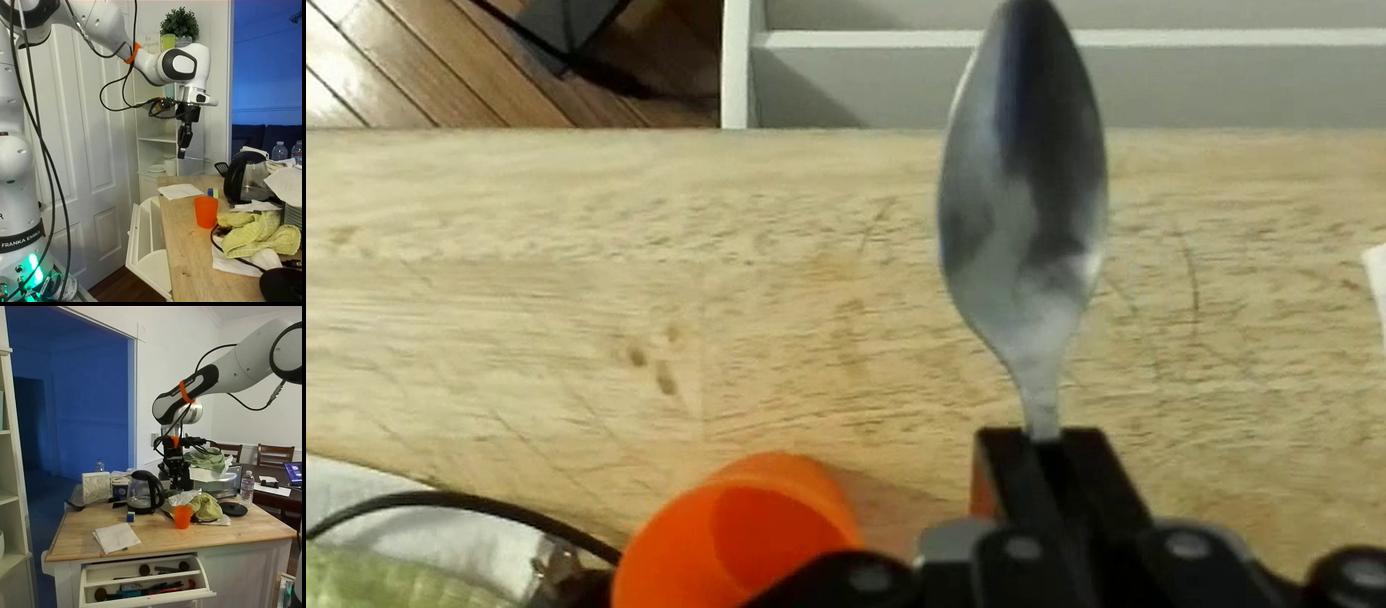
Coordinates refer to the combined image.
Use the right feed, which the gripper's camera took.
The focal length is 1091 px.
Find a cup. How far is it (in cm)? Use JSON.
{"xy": [685, 573], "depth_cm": 34.2}
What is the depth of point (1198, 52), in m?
0.441
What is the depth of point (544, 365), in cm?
39.0
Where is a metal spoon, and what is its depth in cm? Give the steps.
Position in the image: (1024, 178)
Opposite edges: (938, 216), (1107, 216)
Span in the image = 1107 - 938 = 169 px
Real span ~ 2.4 cm
Distance = focal length * real span / span in the image = 1091 * 2.4 / 169 = 15.5 cm
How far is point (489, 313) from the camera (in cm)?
38.9
